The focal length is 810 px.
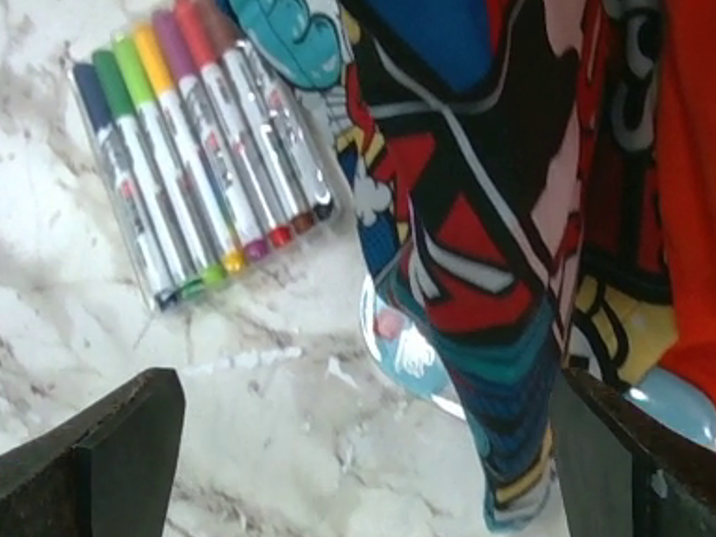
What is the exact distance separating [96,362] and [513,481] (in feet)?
0.77

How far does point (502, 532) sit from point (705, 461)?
0.21 metres

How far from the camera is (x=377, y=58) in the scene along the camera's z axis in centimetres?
11.7

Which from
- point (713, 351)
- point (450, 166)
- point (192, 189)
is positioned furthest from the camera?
point (192, 189)

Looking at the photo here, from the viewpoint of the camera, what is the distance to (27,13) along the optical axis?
18.24 inches

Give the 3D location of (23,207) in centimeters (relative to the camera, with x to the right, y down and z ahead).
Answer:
(-17.5, -3.2, 43.3)

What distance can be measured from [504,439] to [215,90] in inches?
9.56

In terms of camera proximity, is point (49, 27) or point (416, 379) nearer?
point (416, 379)

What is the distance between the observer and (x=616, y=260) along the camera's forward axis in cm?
27.0

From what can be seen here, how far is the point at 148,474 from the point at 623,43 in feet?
0.68

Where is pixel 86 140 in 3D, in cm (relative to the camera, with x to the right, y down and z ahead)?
(-14.0, -6.6, 42.8)

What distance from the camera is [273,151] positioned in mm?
370

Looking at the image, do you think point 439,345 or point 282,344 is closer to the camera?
point 439,345

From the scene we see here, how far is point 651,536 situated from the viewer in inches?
3.52

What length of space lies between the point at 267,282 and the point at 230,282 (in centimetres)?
1.9

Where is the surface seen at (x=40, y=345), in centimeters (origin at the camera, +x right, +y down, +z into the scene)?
(-15.8, 3.9, 40.9)

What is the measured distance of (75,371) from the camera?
39.8cm

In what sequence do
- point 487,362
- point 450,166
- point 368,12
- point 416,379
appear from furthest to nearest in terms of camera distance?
point 416,379
point 487,362
point 450,166
point 368,12

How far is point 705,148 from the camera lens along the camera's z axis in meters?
0.23

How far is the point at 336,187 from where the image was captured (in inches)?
14.57

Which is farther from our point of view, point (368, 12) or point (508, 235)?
point (508, 235)

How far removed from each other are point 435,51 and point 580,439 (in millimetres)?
63

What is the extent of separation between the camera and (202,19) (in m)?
0.40
